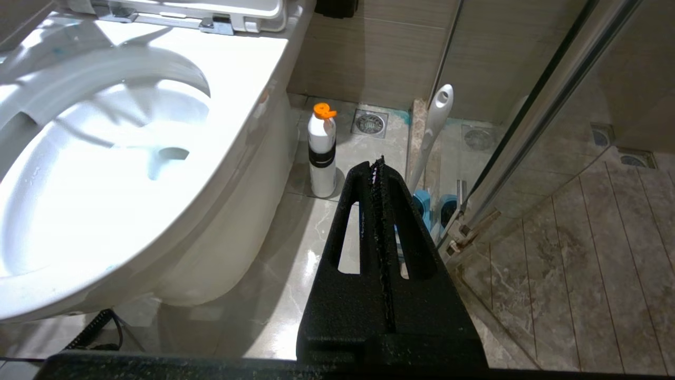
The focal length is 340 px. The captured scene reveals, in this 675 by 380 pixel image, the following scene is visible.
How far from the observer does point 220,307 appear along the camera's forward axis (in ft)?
2.238

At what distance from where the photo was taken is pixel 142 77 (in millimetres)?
544

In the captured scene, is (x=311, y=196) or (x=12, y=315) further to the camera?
(x=311, y=196)

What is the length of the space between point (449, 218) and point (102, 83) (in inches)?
22.68

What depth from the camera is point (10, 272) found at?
1.246 ft

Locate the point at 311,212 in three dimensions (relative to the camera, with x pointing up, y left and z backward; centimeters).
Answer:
(-5.3, 6.6, -79.2)

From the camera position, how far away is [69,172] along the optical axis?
0.506 meters

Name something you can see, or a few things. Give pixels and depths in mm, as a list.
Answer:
- bowl (237, 174): 457 mm
- orange cap (324, 111): 610 mm

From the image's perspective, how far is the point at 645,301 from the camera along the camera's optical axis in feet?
2.320

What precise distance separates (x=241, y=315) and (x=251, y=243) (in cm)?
14.4

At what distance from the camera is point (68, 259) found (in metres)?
0.327

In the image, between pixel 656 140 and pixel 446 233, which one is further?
pixel 656 140

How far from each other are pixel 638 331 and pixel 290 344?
2.299 feet

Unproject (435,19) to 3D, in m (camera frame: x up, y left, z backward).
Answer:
(0.374, -0.212, -0.743)

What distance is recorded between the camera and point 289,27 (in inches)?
20.89

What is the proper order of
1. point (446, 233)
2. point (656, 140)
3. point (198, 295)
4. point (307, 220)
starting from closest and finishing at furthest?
point (446, 233)
point (198, 295)
point (307, 220)
point (656, 140)

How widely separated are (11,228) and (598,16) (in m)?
0.630

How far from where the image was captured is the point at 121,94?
0.547 meters
